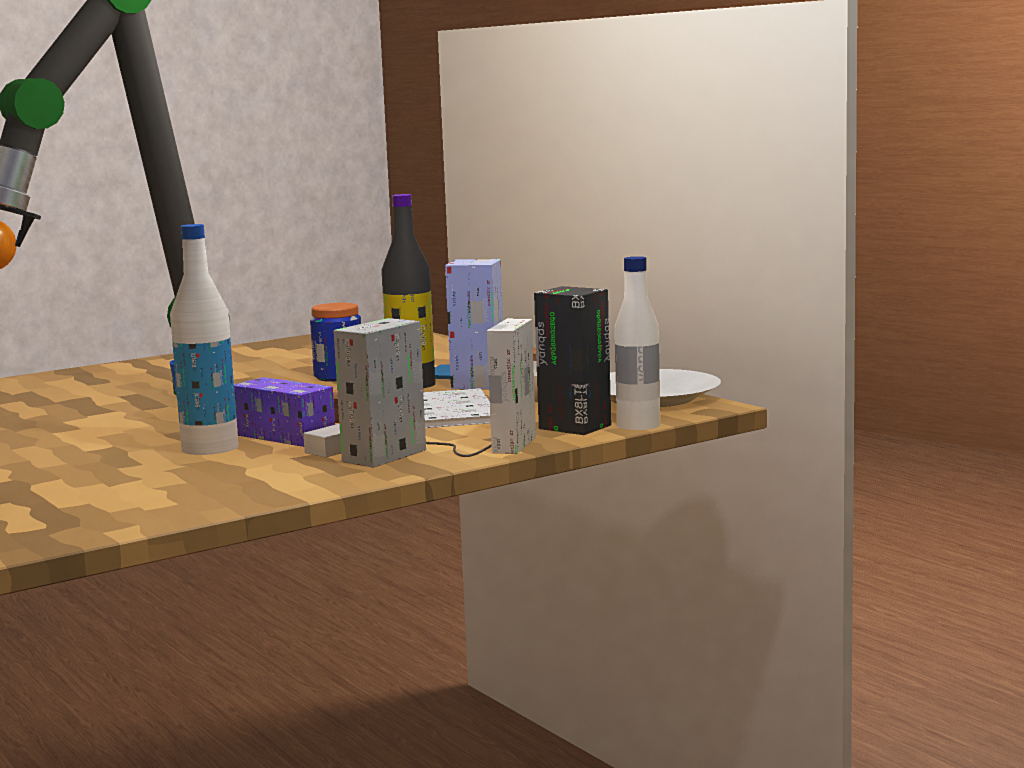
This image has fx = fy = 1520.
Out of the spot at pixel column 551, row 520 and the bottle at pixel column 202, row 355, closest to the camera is the bottle at pixel column 202, row 355.
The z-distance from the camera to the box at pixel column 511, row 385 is 195 centimeters.
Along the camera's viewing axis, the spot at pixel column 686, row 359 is 253 centimeters out.
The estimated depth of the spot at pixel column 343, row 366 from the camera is 192 centimeters.
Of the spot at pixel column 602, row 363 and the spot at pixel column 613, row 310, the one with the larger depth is the spot at pixel column 613, row 310.
